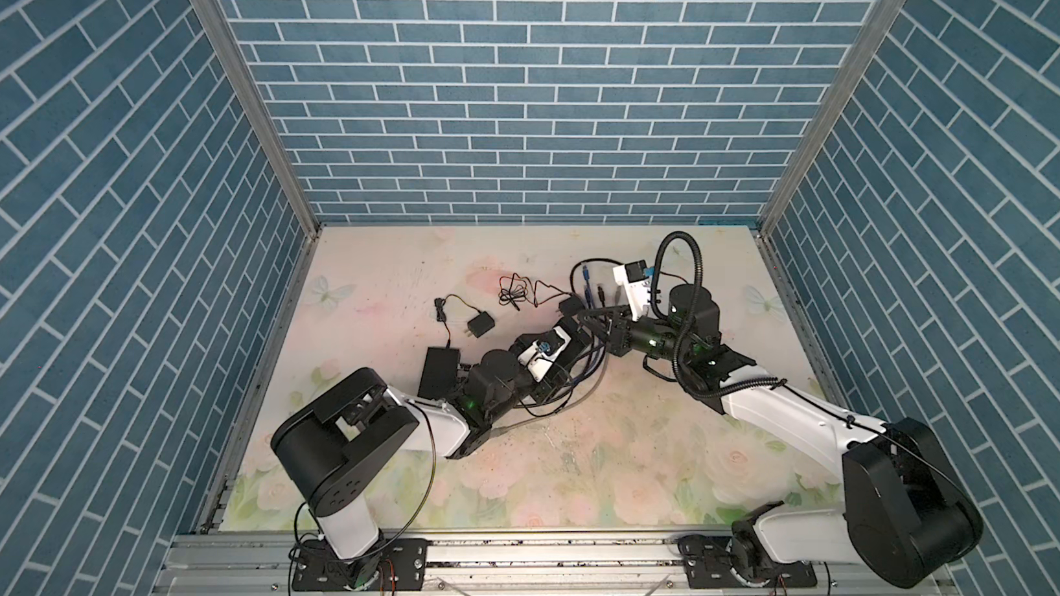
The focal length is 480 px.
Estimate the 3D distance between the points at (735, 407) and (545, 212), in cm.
75.5
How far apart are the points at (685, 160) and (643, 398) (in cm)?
56.6
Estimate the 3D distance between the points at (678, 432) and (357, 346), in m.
0.673
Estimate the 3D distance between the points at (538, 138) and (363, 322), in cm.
56.9
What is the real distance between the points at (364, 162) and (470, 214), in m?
0.293
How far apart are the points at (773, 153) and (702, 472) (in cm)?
73.9
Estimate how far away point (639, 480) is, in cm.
84.3
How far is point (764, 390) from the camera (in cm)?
57.7
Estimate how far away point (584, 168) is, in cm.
114.0
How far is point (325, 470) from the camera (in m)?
0.457
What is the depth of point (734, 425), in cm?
90.8
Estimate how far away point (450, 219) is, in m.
1.272
